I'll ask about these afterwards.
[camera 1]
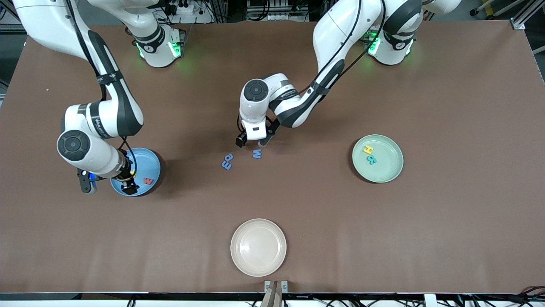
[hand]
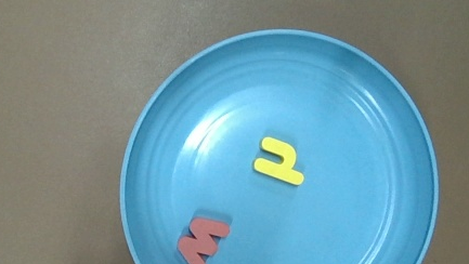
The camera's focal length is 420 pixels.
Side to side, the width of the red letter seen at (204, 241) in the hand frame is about two centimetres.
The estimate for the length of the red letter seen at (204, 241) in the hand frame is three centimetres.
